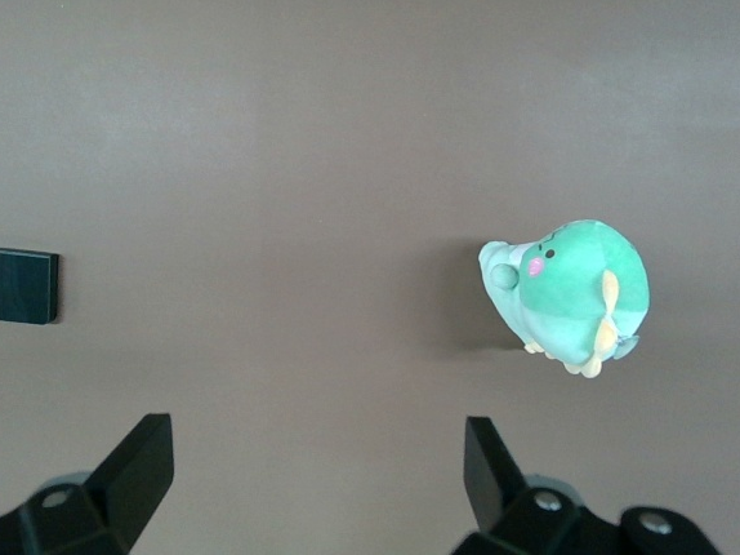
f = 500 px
> How far off is the green plush toy at pixel column 569, row 291 from the hand's fingertips?
12.0 inches
